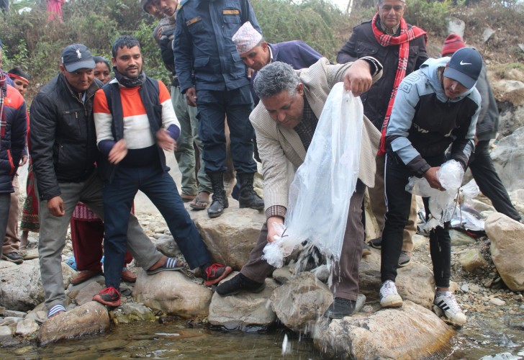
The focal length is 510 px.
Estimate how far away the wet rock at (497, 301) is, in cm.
422.3
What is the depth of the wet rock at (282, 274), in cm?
435.2
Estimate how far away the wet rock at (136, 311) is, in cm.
428.7
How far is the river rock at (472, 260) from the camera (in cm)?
471.1
